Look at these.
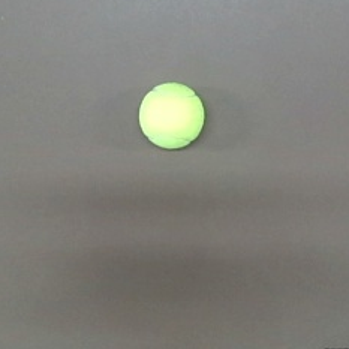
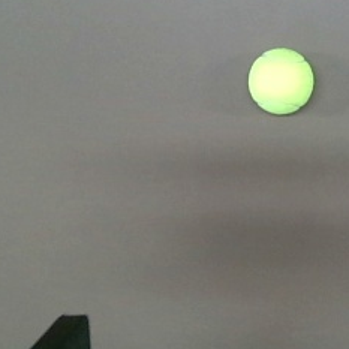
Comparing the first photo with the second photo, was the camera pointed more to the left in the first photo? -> no
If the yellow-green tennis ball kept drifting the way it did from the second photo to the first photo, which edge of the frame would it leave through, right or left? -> left
